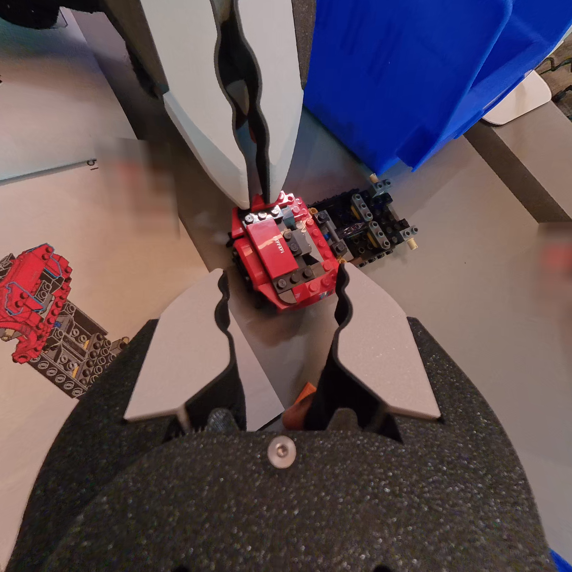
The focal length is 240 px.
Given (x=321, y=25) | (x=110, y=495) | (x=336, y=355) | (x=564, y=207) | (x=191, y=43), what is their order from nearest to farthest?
(x=110, y=495) → (x=336, y=355) → (x=191, y=43) → (x=321, y=25) → (x=564, y=207)

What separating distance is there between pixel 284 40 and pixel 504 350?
0.238 meters

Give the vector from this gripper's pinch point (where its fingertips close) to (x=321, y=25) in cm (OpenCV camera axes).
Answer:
(2.3, -15.0, 0.3)

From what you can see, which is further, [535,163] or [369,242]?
[535,163]

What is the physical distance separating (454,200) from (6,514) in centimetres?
33.3

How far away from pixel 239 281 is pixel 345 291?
0.233 feet

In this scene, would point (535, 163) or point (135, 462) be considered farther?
point (535, 163)

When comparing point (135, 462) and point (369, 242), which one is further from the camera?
point (369, 242)

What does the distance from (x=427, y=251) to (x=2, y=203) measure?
0.889 ft

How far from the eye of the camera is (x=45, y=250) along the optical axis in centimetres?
12.7

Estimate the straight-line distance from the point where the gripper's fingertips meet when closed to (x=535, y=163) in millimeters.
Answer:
318

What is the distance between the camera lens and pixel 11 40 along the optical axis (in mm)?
156

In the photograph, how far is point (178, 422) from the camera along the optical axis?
0.062m

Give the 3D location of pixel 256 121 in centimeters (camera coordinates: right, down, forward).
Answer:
(-1.5, -8.1, 11.8)

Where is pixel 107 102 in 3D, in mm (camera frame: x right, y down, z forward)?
(-118, -121, 158)

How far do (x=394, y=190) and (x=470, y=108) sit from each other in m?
0.064

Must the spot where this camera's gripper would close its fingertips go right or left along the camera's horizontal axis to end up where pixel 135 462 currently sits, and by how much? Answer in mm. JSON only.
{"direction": "left", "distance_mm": 29}

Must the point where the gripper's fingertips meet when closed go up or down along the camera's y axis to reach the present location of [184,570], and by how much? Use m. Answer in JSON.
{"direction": "down", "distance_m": 0.054}

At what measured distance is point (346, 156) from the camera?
7.87 inches

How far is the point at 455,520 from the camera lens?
4.1 cm

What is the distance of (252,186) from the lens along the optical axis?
0.170 meters

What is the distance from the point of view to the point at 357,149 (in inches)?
7.37

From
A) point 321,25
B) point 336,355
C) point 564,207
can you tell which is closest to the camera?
point 336,355

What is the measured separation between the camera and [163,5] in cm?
8.9

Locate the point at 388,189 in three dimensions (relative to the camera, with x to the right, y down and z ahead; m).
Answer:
(0.078, -0.073, 0.182)

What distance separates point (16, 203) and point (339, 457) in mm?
194

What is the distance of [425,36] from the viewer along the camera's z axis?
115 millimetres
